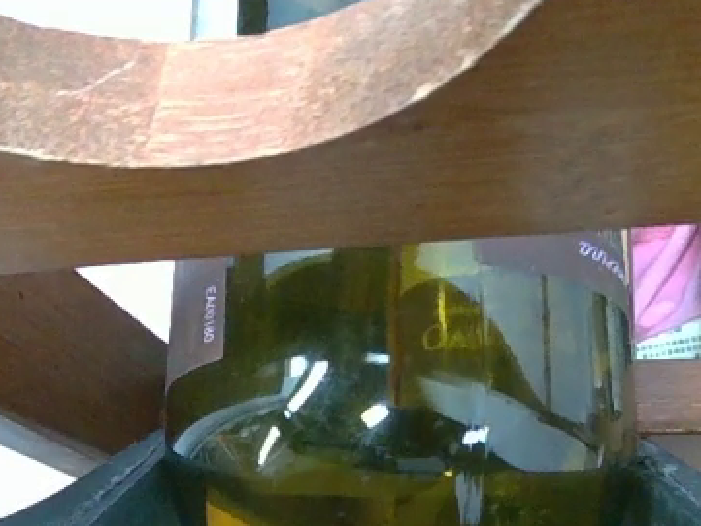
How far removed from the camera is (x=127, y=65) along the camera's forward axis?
0.09 metres

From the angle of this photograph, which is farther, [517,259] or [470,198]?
[517,259]

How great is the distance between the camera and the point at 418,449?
3.97 inches

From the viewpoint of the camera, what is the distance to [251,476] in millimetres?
106

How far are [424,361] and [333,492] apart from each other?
0.02m

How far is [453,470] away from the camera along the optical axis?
10.1 cm

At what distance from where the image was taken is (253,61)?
86 millimetres

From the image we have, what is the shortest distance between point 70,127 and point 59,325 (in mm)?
56

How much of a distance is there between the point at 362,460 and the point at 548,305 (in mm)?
32

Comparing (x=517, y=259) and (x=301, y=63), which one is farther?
(x=517, y=259)

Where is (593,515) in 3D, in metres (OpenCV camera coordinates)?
(0.033, 0.034, 0.110)

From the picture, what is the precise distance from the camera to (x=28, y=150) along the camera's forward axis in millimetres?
82

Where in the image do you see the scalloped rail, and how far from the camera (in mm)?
(573, 72), 72 mm

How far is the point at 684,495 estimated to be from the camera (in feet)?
0.35

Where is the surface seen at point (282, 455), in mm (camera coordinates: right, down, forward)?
(-8, 24, 104)

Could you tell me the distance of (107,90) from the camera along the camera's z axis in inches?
3.42
